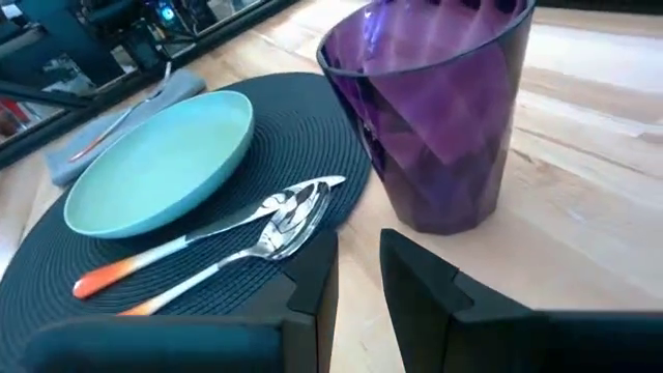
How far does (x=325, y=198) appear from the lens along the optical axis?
9.21 inches

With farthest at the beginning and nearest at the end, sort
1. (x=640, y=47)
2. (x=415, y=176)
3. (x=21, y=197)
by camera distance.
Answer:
1. (x=21, y=197)
2. (x=640, y=47)
3. (x=415, y=176)

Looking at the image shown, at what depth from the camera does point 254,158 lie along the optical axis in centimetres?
31.6

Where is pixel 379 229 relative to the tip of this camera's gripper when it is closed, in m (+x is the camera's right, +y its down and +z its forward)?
(0.022, 0.009, 0.105)

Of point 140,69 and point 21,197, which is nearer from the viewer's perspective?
point 21,197

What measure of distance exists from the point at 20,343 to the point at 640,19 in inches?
21.35

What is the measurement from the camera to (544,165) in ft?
0.676

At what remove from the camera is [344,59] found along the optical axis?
165 mm

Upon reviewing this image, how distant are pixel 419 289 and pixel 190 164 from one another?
1.027ft

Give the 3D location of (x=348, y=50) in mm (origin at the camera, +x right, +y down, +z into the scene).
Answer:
(10, -68, 167)

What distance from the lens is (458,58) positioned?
11.0 centimetres

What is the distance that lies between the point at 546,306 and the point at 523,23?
0.121 meters

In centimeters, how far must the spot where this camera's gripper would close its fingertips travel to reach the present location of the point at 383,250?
1.1

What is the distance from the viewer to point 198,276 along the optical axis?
23.1 cm

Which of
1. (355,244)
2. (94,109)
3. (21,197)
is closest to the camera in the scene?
(355,244)

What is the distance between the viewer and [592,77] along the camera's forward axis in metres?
0.246

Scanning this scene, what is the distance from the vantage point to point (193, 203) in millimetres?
262

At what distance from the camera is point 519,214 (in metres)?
0.188

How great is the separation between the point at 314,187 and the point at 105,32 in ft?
1.781

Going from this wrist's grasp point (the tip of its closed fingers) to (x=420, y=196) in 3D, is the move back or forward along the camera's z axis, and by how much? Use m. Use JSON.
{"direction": "forward", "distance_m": 0.063}

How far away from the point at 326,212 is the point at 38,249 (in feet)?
1.003

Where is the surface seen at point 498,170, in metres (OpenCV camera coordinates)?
(0.085, -0.008, 0.168)

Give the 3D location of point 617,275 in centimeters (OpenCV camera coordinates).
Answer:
(13.1, 4.0, 15.1)

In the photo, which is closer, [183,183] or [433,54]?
[433,54]

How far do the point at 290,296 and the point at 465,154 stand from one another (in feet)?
0.363

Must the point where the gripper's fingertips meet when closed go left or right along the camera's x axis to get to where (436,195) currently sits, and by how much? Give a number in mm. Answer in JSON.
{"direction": "right", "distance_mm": 43}

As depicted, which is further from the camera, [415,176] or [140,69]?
[140,69]
